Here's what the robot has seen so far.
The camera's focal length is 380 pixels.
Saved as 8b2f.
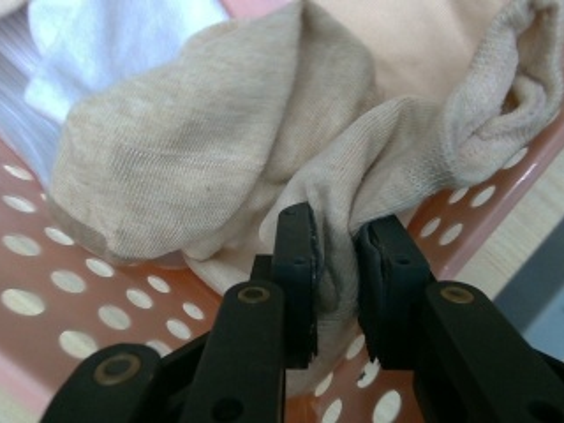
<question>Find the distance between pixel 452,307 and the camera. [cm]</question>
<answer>6.4</answer>
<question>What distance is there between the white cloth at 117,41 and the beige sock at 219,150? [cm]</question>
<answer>5.8</answer>
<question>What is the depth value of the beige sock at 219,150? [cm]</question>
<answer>10.3</answer>
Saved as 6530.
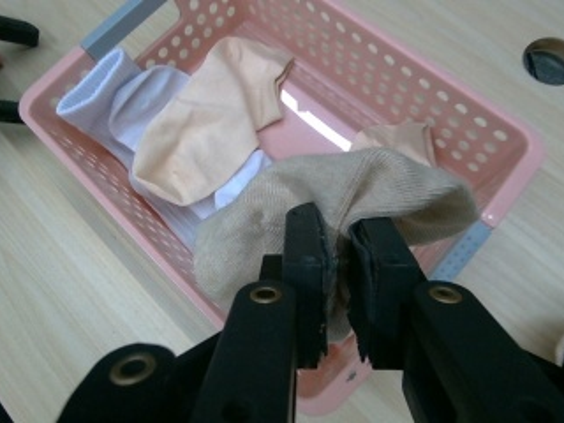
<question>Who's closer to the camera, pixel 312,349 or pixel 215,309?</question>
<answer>pixel 312,349</answer>
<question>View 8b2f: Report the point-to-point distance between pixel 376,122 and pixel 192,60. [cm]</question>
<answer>4.9</answer>
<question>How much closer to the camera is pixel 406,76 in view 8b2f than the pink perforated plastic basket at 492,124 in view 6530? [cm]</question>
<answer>9.1</answer>
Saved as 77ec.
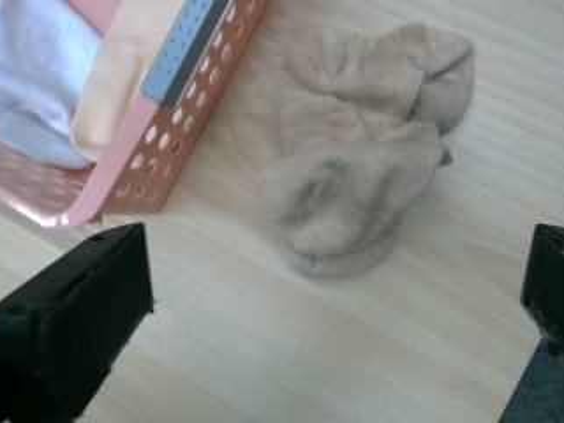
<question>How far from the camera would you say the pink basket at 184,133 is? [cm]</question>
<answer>21.3</answer>
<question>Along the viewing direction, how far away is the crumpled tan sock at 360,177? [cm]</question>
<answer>19.3</answer>
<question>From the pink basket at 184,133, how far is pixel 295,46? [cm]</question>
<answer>8.5</answer>
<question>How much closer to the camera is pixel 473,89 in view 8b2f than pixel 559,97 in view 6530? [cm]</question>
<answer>23.4</answer>
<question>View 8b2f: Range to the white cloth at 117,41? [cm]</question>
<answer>12.6</answer>
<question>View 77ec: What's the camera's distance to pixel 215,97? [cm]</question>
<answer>22.8</answer>
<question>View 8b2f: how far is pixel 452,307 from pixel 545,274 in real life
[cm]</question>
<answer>2.7</answer>
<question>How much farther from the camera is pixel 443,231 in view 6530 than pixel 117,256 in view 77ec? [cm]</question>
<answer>5.2</answer>
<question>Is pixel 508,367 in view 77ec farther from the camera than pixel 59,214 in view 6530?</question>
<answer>no</answer>
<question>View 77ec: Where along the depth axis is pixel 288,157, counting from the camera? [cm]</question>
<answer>20.8</answer>
